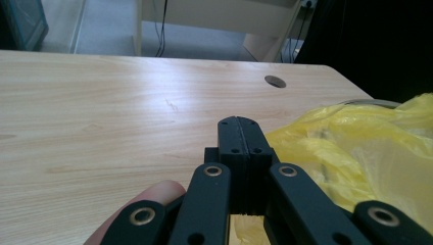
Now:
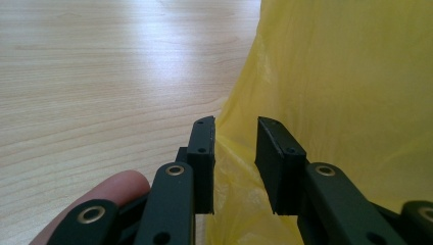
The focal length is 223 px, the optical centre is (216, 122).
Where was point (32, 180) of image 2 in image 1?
out of view
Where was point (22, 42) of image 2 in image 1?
[53, 163]
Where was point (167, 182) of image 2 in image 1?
on the gripper
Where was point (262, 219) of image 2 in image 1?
out of view
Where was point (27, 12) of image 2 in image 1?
[58, 126]
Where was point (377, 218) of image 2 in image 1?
on the gripper
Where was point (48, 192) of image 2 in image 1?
out of view
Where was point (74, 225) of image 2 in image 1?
on the gripper
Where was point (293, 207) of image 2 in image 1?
on the gripper
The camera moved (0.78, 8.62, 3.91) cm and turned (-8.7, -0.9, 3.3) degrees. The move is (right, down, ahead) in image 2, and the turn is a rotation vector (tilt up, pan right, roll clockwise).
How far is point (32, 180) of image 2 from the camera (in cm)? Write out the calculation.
Same point in image 1: out of view, so can't triangulate
Depth by eye ≈ 12.1 cm
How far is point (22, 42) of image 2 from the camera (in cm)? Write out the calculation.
Same point in image 1: (53, 163)
Lens distortion: small
Without the rotation = (53, 163) rotated by (8.7, 0.9, -3.3) degrees = (63, 137)
Disparity in y = 137 - 42 = 95 px
Pixels from centre = 137 - 122 = 15 px
Depth = (focal length · move down - pixels from centre · move ahead) / disparity = (223 · 8.62 - 15 · 3.91) / 95 = (1922.26 - 58.65) / 95 = 1863.61 / 95 = 19.6 cm
